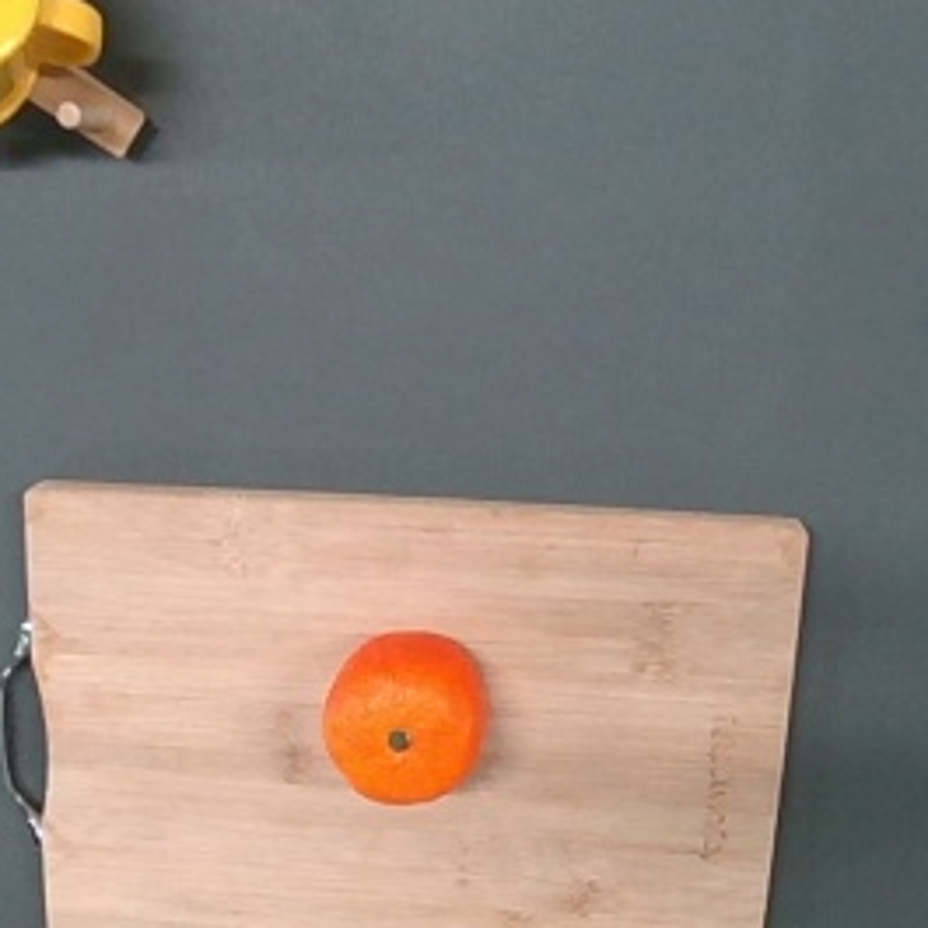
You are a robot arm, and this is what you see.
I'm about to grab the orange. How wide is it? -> 6.6 centimeters
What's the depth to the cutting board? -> 60.6 centimeters
